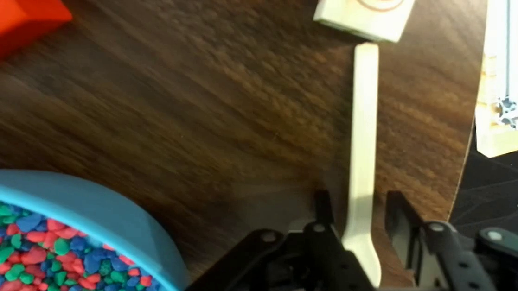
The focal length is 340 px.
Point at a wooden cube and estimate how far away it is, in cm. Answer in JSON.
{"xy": [366, 15], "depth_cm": 11.6}
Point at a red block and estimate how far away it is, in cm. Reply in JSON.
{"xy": [30, 23], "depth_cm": 11.2}
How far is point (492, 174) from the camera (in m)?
1.352
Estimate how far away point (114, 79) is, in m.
0.143
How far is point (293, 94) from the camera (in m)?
0.154
